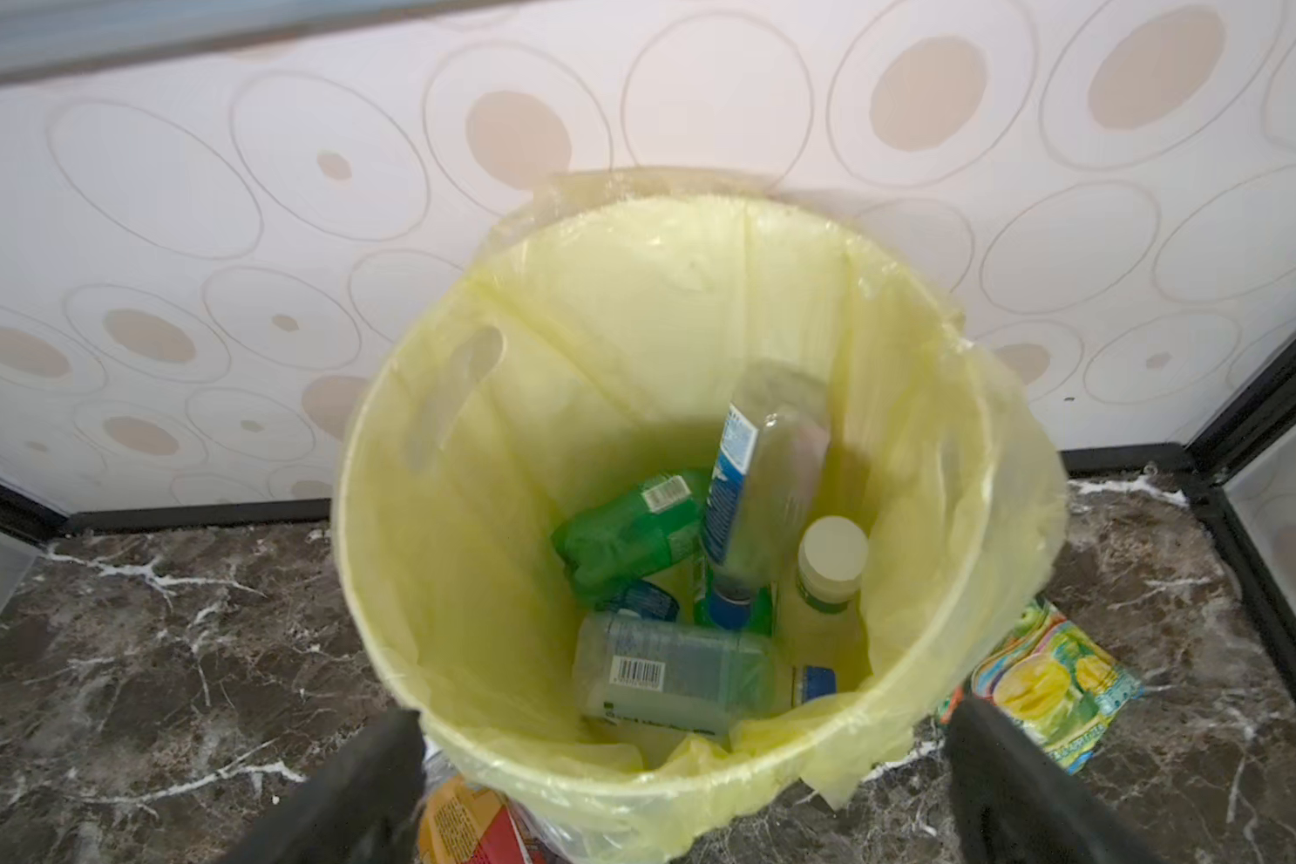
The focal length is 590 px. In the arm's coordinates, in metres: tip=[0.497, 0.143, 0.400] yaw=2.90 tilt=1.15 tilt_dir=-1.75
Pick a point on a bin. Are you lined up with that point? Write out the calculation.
Bin: pixel (465, 519)
Where the gripper would land, going straight down: (725, 808)
Error right in the picture ~ -0.136 m
Error up in the picture ~ 0.130 m
Picture right, in the arm's axes = (cos(yaw), sin(yaw)) = (cos(2.90), sin(2.90)) = (-0.971, 0.239)
Picture up, in the arm's axes = (-sin(yaw), cos(yaw)) = (-0.239, -0.971)
Move = error right * picture right + error up * picture up = -0.136 * (-0.971, 0.239) + 0.130 * (-0.239, -0.971) = (0.101, -0.159) m
New position = tip + move = (0.497, 0.143) + (0.101, -0.159) = (0.598, -0.016) m
Distance to move = sqrt(0.101**2 + (-0.159)**2) = 0.188 m
Lined up (within 0.02 m)? 0.188 >= 0.02, so no
